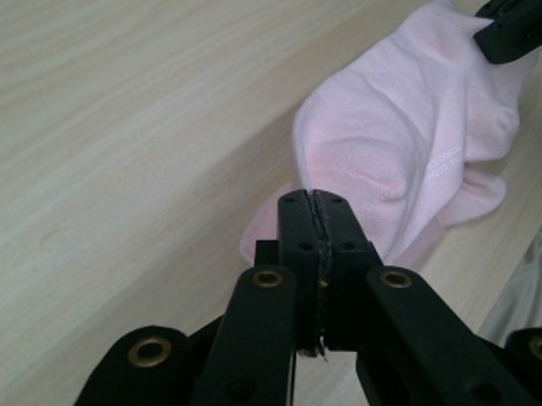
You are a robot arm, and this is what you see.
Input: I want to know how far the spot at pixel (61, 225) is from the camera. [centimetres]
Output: 16.9 centimetres
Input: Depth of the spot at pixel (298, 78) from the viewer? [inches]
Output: 9.2 inches
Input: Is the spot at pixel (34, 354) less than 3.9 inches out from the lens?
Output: no
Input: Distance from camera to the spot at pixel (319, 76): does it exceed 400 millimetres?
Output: no
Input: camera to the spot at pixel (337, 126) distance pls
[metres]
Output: 0.150 metres
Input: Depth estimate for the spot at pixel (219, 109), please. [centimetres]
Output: 21.2 centimetres
